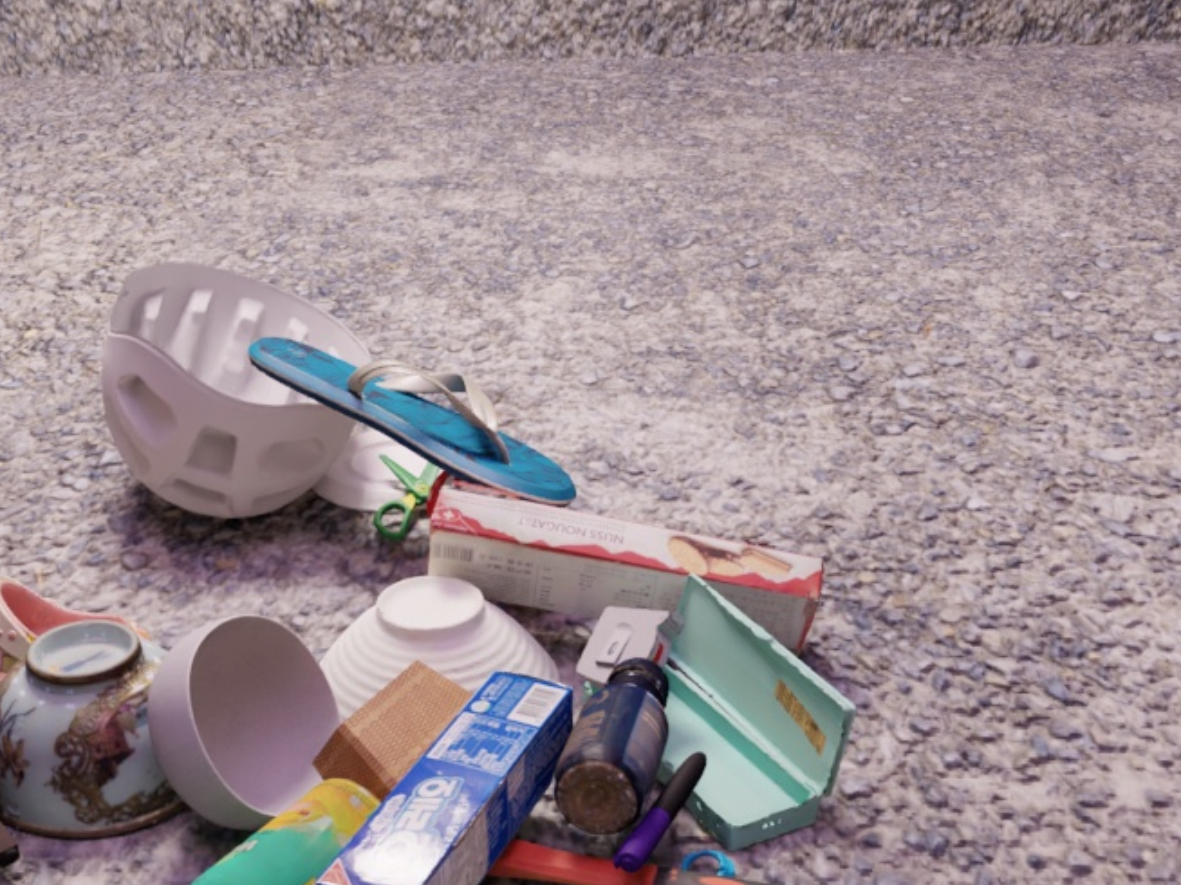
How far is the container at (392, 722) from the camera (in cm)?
103.2
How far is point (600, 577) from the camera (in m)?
1.15
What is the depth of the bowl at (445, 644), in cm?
114.8
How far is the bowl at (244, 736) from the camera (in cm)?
103.1
